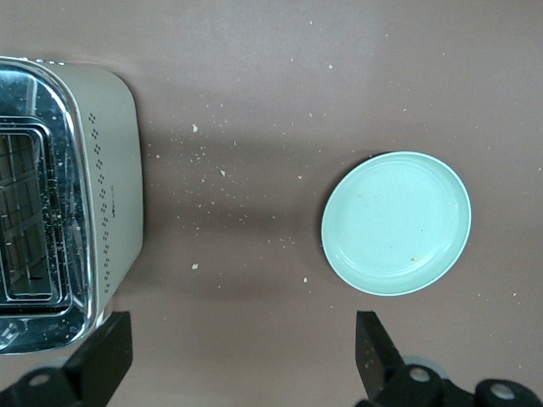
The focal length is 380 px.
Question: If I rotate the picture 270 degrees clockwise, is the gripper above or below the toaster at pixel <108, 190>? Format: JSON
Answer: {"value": "above"}

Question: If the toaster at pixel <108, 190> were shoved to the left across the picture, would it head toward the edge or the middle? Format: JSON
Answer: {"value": "the edge"}

